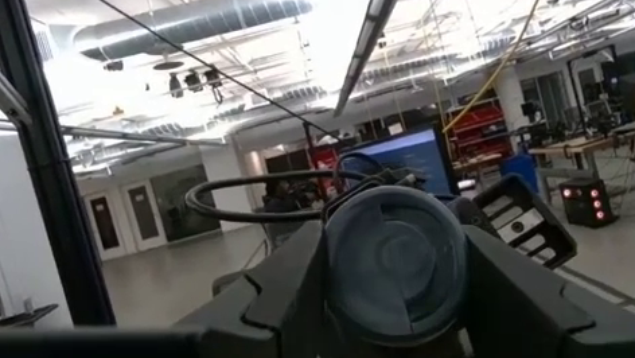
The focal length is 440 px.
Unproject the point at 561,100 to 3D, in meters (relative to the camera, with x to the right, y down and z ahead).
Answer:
(3.150, -1.014, 5.377)

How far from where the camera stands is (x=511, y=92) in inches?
220.65

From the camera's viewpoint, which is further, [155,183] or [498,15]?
[155,183]

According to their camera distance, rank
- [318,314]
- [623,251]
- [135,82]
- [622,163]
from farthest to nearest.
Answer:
[622,163] → [135,82] → [623,251] → [318,314]

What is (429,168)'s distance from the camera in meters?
0.905

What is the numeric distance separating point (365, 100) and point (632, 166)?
3.345 metres

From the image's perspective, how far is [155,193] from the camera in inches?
215.97

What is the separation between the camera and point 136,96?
495.3cm

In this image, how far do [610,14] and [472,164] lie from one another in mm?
2479

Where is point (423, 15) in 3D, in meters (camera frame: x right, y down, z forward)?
(1.218, -1.880, 4.902)

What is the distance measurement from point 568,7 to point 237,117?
4272 millimetres

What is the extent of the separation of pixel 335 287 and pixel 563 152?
5726 millimetres

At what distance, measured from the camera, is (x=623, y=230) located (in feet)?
13.335

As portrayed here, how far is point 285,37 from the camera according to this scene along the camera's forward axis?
4864 mm

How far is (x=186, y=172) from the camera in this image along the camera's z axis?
5.576m

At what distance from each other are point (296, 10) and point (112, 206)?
342.8 centimetres

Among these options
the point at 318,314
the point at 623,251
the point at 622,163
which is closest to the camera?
the point at 318,314

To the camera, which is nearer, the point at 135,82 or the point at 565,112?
the point at 135,82

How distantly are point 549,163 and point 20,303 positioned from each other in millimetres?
5982

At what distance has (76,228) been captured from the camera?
55.8 centimetres

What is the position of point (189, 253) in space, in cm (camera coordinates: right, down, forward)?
(-154.0, 90.0, 545.1)

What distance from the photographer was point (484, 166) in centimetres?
584.0

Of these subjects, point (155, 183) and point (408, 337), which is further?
point (155, 183)
